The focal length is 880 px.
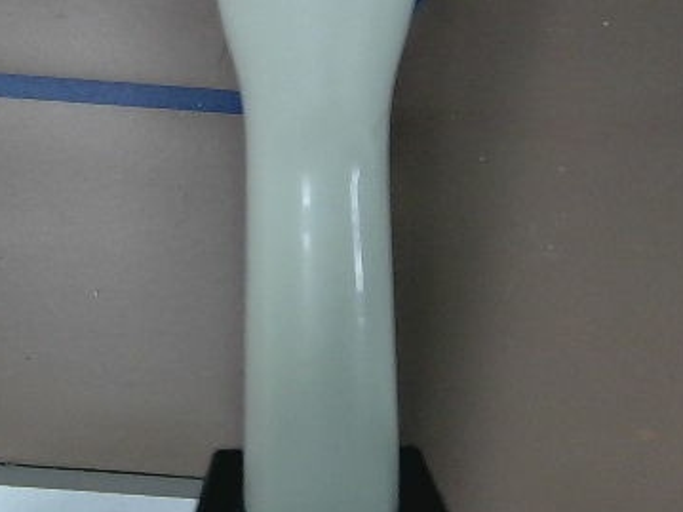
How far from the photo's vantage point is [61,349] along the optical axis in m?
0.399

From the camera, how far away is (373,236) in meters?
0.147

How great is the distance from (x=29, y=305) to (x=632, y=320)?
10.68 inches

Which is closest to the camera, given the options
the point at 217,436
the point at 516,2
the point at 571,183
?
the point at 516,2

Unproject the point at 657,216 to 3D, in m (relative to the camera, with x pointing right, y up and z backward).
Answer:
(0.135, 0.018, -0.393)

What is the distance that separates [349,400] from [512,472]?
1.064 feet

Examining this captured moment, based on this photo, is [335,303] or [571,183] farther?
[571,183]

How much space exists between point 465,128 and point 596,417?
0.159 meters

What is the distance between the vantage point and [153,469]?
430 millimetres

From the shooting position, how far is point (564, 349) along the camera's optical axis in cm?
41.8

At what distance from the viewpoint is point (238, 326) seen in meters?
0.402

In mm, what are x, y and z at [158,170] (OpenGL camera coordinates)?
(-77, 36, -367)

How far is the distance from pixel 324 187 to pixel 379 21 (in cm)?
3.0

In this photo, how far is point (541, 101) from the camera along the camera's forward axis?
368 mm

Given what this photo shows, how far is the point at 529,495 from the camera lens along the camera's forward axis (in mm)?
452

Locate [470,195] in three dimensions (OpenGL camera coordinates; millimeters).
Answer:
(55, 26, -383)

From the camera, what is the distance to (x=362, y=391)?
0.469 feet

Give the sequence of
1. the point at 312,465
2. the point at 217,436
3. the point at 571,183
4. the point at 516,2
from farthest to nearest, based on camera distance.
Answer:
the point at 217,436 → the point at 571,183 → the point at 516,2 → the point at 312,465

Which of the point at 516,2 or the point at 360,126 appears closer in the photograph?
the point at 360,126

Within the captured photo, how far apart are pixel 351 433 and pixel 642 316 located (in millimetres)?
303

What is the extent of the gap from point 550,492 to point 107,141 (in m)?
0.272

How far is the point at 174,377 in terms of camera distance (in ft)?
1.345

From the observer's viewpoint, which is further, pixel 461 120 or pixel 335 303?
pixel 461 120
